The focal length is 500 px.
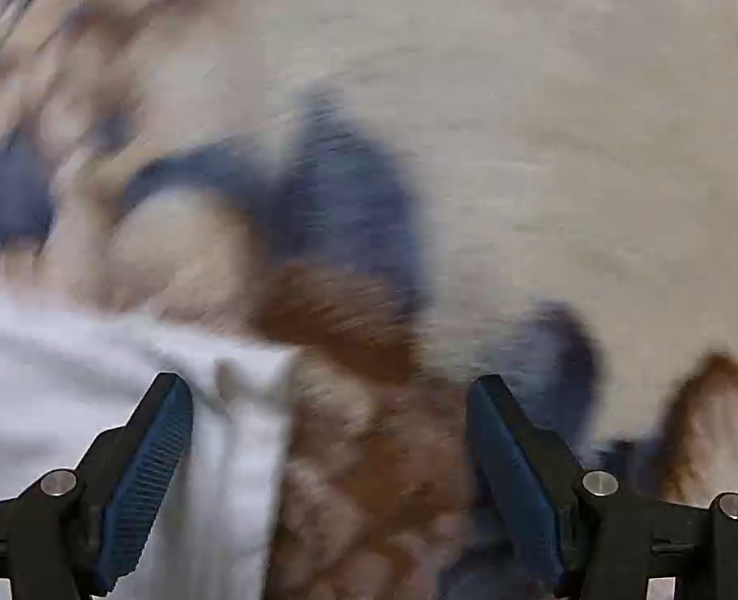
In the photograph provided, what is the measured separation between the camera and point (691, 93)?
7.6 cm

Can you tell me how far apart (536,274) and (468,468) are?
3.9cm

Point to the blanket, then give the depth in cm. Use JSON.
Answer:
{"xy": [492, 27], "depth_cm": 8.3}

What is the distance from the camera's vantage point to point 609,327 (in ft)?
0.28

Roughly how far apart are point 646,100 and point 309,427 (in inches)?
3.56

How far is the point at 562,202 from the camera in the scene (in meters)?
0.09

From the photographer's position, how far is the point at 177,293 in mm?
100

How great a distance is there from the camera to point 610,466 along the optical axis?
0.09m

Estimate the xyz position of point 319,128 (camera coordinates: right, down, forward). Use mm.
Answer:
(-9, -32, 92)

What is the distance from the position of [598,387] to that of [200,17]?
0.11 meters

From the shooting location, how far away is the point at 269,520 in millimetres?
101

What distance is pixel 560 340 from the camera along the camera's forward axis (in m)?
0.09

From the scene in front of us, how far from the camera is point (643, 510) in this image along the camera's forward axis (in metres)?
0.07

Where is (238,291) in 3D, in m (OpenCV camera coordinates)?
(-0.026, -0.002, 0.099)
